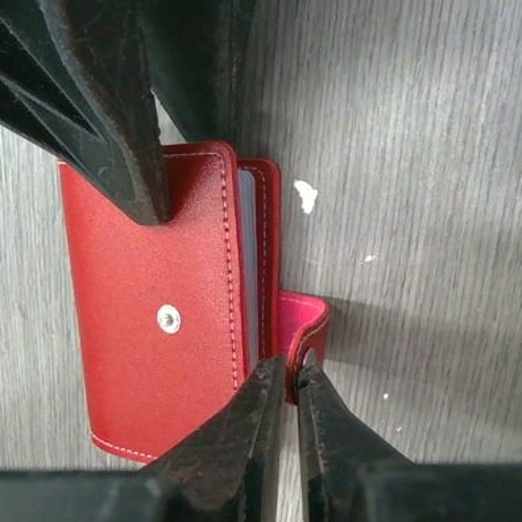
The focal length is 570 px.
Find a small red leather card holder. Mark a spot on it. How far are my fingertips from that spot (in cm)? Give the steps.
Where the fingertips would meet: pixel (287, 376), depth: about 14.9 cm
Small red leather card holder: pixel (160, 281), depth: about 17.5 cm
Ahead = object depth - fingertip depth = 17.5 - 14.9 = 2.6 cm
Right of the fingertips: about -4.0 cm
Down from the fingertips: about -2.6 cm
Straight-line distance = sqrt(ahead^2 + right^2 + down^2) = sqrt(2.6^2 + (-4.0)^2 + (-2.6)^2) = 5.4 cm
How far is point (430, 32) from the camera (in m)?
0.15
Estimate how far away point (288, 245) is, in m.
0.18
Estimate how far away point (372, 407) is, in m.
0.18
